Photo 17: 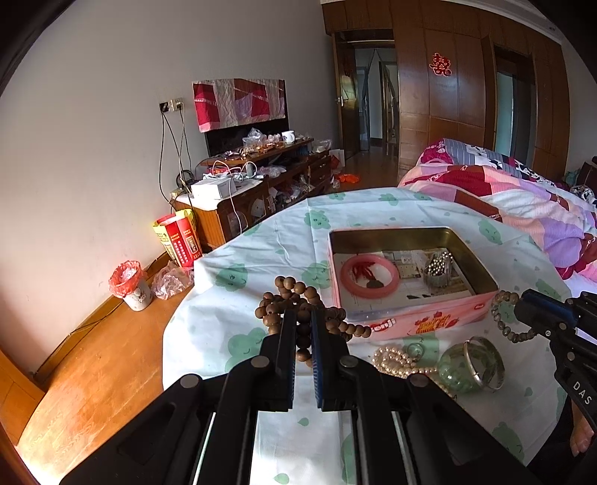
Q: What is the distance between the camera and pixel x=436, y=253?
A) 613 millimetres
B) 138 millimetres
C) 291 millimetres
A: C
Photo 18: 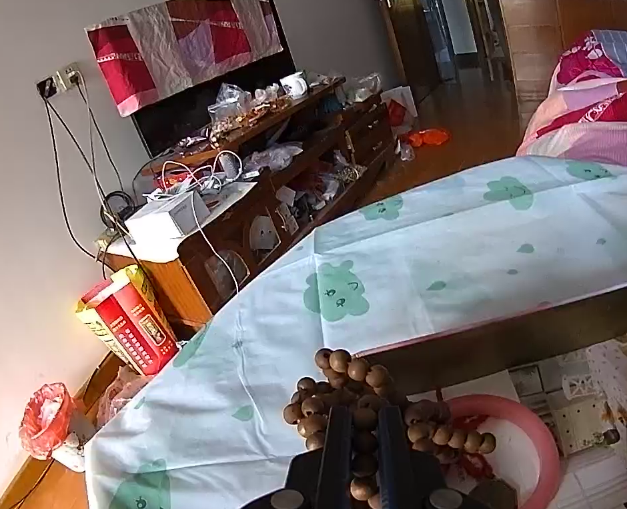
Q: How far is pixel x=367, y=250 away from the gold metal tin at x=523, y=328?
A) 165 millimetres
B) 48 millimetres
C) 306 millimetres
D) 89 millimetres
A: A
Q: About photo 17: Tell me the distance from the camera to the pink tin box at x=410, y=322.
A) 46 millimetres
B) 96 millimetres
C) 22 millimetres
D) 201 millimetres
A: D
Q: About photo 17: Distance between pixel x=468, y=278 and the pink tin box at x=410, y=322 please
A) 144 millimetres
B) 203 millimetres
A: A
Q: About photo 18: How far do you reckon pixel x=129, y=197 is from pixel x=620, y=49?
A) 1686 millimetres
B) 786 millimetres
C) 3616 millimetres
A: A
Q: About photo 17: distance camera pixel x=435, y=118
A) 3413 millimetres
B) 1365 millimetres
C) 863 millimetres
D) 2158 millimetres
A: D
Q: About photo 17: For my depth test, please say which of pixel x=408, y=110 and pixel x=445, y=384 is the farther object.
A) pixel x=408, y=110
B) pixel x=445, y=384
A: A
